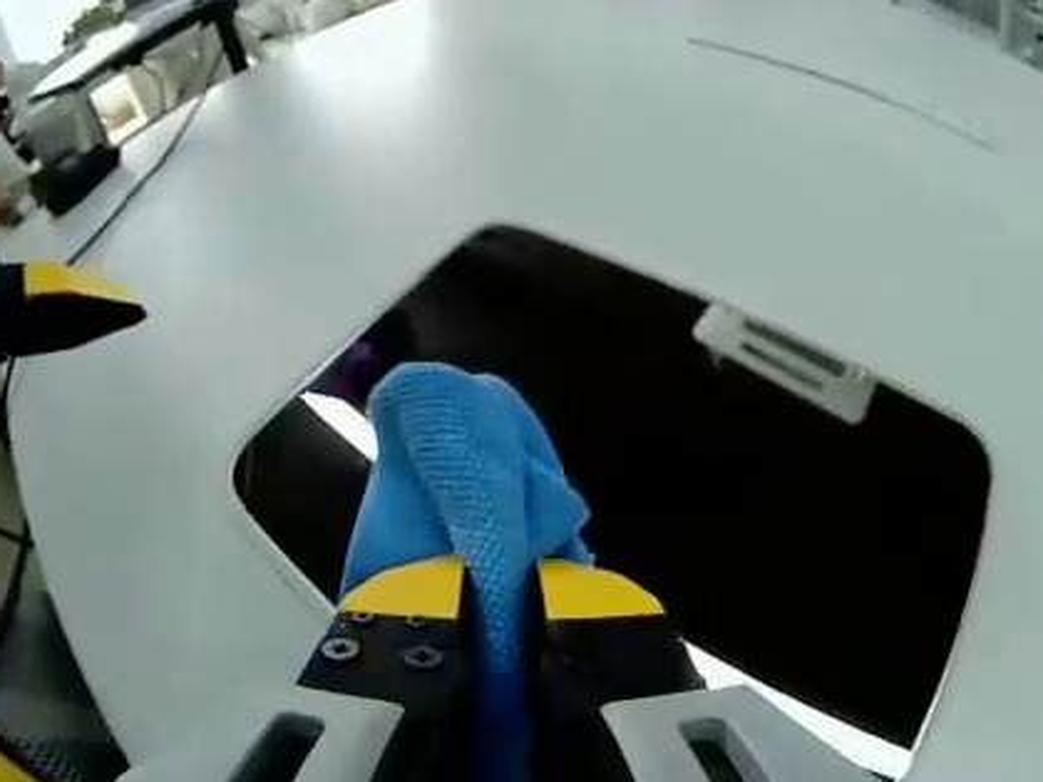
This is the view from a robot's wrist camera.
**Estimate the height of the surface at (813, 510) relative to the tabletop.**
0 millimeters

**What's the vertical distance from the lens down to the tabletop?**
142 millimeters

